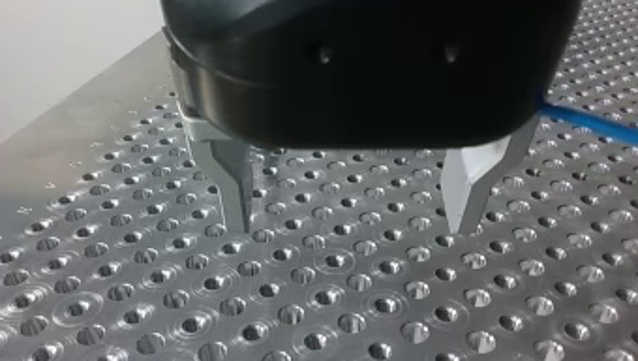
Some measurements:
point column 473, row 243 depth: 220mm
which farther point column 595, row 247 vs point column 440, row 311: point column 595, row 247
viewer distance to point column 188, row 358: 172mm
depth reading for point column 201, row 258: 214mm
camera depth of point column 42, row 277: 203mm
depth to point column 222, row 309: 191mm
